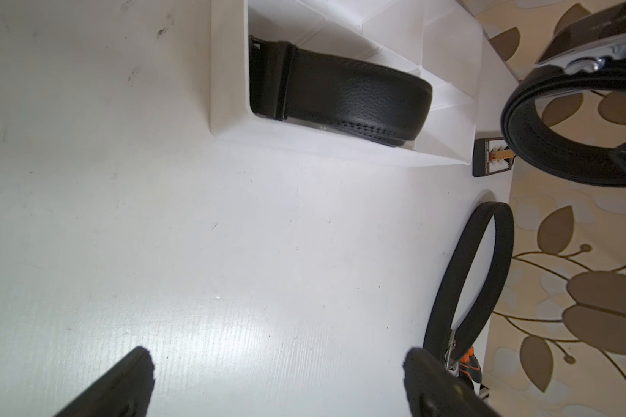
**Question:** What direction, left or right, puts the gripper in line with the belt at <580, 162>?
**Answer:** right

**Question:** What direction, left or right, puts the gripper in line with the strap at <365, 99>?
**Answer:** right

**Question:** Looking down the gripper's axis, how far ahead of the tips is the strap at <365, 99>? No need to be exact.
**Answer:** around 11 cm

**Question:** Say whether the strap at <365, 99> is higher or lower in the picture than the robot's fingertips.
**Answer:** higher

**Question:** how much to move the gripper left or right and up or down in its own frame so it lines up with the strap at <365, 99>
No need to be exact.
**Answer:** 5 cm to the right, 8 cm up

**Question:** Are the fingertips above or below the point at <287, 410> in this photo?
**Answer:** above

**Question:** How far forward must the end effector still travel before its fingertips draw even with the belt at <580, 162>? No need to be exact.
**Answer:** around 18 cm

